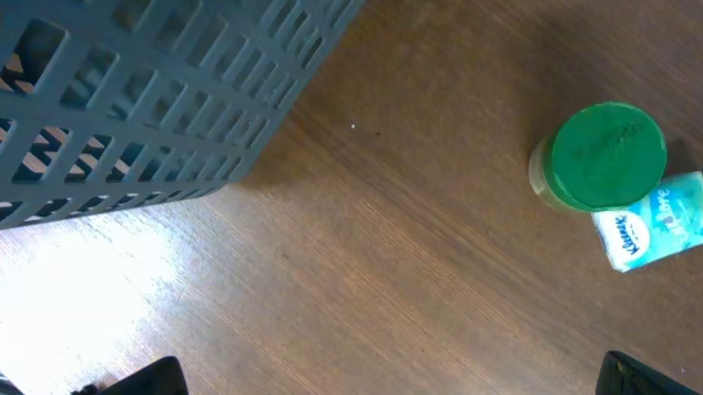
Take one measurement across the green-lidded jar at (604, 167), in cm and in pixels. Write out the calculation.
Actual size ≈ 6.3 cm
Edges: (566, 123), (634, 202)
Size in the image = sqrt((634 - 566)^2 + (202 - 123)^2) = 104 px
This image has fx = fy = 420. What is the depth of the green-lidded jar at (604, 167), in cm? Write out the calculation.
Distance = focal length * actual size / size in the image = 420 * 6.3 / 104 = 25.4 cm
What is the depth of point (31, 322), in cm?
41.8
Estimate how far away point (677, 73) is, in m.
0.322
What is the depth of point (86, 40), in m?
0.141
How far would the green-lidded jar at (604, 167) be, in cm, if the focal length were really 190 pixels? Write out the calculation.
Distance = focal length * actual size / size in the image = 190 * 6.3 / 104 = 11.5 cm
